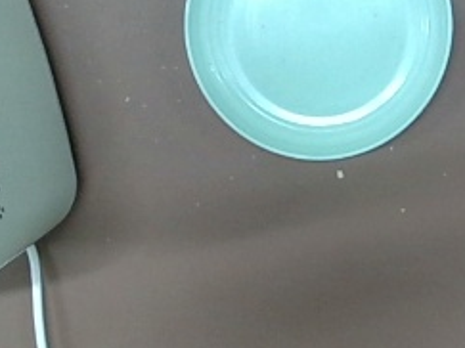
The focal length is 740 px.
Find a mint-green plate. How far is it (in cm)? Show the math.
Pixel: (320, 27)
Edges: (186, 25), (450, 25)
Size in pixels = 450 - 186 = 264 px
Real size ≈ 19.7 cm
Distance from the camera = focal length × real size / size in pixels = 740 × 19.7 / 264 = 55.2 cm
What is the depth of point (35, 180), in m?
0.50
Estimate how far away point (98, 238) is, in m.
0.60
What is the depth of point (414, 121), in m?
0.59
